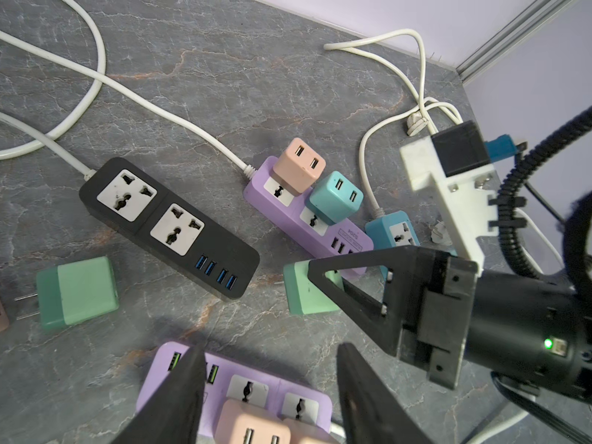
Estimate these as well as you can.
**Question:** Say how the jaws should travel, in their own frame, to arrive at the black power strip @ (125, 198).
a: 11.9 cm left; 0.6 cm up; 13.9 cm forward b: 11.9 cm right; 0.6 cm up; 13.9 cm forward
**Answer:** a: 11.9 cm left; 0.6 cm up; 13.9 cm forward

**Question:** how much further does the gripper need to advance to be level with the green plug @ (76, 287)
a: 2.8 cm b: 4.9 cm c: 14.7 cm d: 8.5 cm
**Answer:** d: 8.5 cm

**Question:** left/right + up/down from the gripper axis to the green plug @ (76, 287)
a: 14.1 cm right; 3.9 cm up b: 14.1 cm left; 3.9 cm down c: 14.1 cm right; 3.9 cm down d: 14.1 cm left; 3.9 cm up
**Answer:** b: 14.1 cm left; 3.9 cm down

